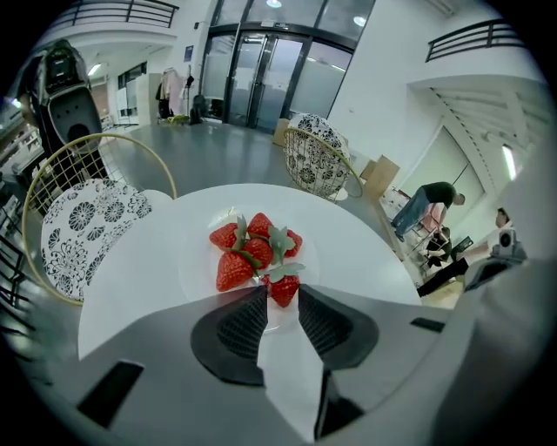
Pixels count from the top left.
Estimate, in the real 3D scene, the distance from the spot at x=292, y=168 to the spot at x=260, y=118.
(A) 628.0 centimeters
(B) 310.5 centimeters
(B) 310.5 centimeters
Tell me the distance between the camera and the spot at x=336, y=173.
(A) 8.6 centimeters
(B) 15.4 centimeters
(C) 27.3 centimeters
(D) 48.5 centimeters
(D) 48.5 centimeters
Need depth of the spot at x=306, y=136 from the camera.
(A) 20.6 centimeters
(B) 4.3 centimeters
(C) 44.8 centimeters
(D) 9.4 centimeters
(C) 44.8 centimeters
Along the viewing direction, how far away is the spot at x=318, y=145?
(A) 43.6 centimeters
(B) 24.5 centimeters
(A) 43.6 centimeters
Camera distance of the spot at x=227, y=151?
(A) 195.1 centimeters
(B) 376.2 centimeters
(A) 195.1 centimeters
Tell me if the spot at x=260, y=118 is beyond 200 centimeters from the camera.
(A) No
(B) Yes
(B) Yes
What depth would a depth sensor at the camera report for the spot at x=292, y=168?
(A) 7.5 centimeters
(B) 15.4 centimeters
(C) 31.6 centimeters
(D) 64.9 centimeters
(D) 64.9 centimeters
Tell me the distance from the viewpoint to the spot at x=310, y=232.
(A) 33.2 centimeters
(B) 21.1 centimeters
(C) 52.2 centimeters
(B) 21.1 centimeters
